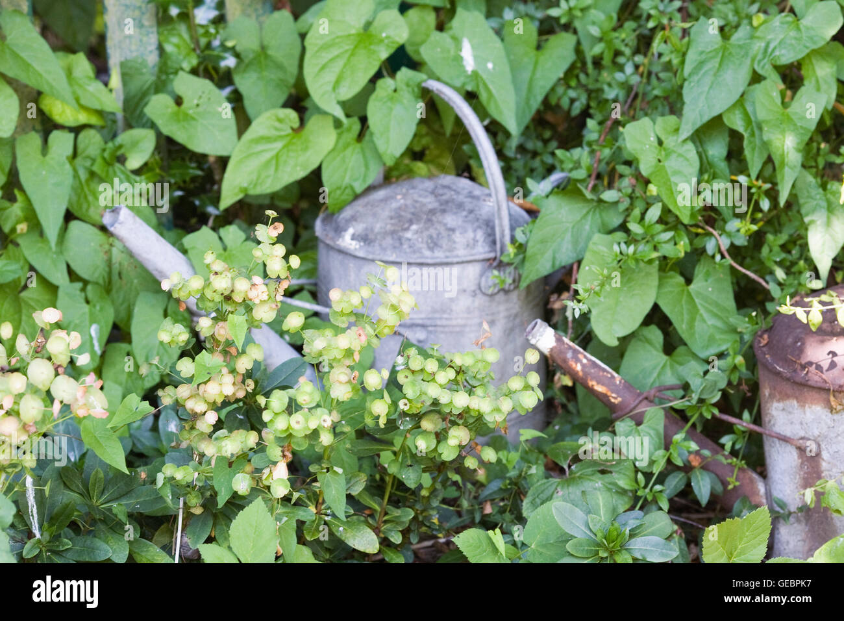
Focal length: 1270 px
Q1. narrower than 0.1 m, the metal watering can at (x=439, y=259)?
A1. Nope.

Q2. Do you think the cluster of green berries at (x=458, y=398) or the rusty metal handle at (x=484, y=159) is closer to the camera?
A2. cluster of green berries

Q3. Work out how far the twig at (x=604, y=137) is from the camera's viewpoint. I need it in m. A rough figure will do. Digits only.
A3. 1.5

